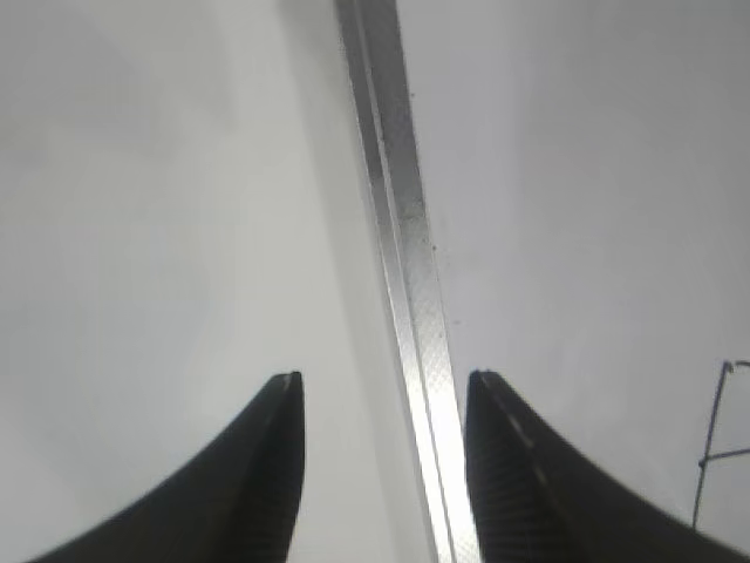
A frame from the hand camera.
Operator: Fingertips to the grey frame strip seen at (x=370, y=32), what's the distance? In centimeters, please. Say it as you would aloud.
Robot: Twelve centimetres.
